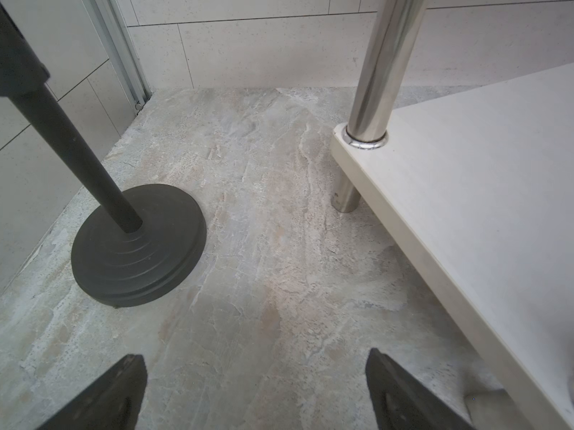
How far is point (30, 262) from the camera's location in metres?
0.18

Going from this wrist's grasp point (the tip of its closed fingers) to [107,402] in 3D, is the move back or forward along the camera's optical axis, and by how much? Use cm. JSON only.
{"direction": "back", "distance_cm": 3.1}

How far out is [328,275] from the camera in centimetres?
18.4

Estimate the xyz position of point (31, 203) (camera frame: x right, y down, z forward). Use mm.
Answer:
(-277, -12, 228)

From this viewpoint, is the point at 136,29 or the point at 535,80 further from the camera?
the point at 136,29

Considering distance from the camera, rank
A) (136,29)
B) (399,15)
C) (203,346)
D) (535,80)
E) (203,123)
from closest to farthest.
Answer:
1. (399,15)
2. (203,346)
3. (535,80)
4. (203,123)
5. (136,29)

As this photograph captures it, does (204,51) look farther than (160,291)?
Yes

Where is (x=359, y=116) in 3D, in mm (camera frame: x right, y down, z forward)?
(46, -60, 167)

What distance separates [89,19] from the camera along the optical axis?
29.1 cm

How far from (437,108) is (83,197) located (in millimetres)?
336

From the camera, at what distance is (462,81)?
1.283 feet

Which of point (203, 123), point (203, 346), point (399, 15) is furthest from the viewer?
point (203, 123)

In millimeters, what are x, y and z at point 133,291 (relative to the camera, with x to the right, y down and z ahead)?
(-110, 51, 157)

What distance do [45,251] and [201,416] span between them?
196 mm

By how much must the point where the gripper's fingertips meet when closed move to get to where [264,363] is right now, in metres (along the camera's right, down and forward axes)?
(-0.003, 0.034, 0.054)

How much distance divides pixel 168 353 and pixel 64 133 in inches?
5.40

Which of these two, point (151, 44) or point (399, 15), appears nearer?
point (399, 15)

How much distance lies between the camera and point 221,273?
0.599 feet

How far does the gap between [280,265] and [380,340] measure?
3.15 inches

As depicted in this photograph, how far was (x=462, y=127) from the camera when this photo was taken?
19.1cm

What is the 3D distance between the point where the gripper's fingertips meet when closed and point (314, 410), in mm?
70

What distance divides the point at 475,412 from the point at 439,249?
8.5 cm

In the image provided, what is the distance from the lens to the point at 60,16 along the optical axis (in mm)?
258

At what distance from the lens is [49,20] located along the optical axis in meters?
0.25

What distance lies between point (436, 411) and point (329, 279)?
11.7cm

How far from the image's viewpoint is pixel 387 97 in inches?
6.12

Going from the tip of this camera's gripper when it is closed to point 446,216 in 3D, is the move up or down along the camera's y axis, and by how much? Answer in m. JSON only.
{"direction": "up", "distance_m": 0.053}
